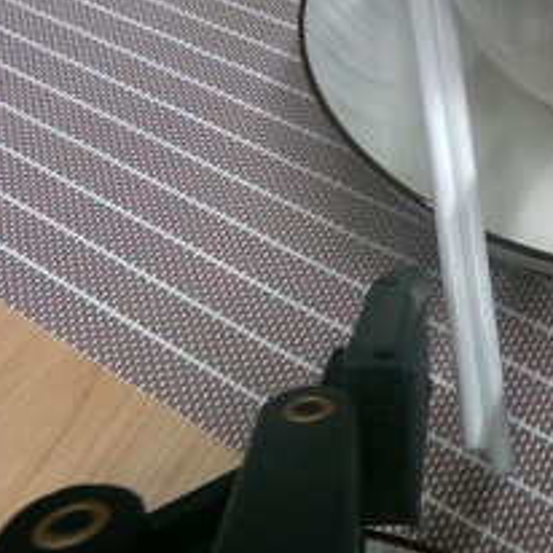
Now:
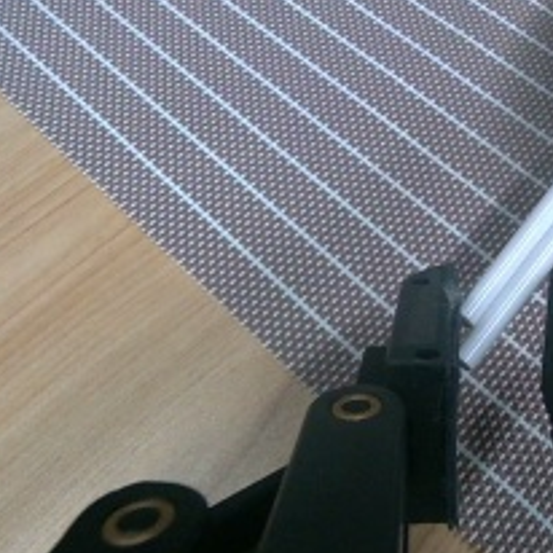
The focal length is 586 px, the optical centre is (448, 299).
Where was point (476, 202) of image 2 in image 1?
[249, 196]
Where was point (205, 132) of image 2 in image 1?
[4, 185]
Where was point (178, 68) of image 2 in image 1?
out of view
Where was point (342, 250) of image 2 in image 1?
[133, 257]
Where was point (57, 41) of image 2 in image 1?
out of view
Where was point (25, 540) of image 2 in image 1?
out of view
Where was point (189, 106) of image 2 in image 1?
out of view
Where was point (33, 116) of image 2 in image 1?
out of view
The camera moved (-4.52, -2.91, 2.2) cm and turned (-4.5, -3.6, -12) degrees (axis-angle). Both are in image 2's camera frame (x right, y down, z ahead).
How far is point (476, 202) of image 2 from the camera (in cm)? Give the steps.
Match in image 1: (249, 196)
Lens distortion: small
Corrected for the turn = (249, 196) rotated by (4.5, 3.6, 12) degrees = (316, 115)
Disparity in x = 316 − 476 = -160 px
Pixels from centre = 316 − 448 = -132 px
Depth = (focal length × move right − pixels from centre × move ahead) ÷ disparity = (586 × (-4.52) − (-132) × 2.2) ÷ (-160) = (-2648.72 − (-290.4)) ÷ (-160) = -2358.32 ÷ (-160) = 14.7 cm
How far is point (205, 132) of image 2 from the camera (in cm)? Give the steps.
Match in image 1: (4, 185)
Lens distortion: small
Corrected for the turn = (4, 185) rotated by (4.5, 3.6, 12) degrees = (86, 58)
Disparity in x = 86 − 205 = -119 px
Pixels from centre = 86 − 448 = -362 px
Depth = (focal length × move right − pixels from centre × move ahead) ÷ disparity = (586 × (-4.52) − (-362) × 2.2) ÷ (-119) = (-2648.72 − (-796.4)) ÷ (-119) = -1852.32 ÷ (-119) = 15.6 cm
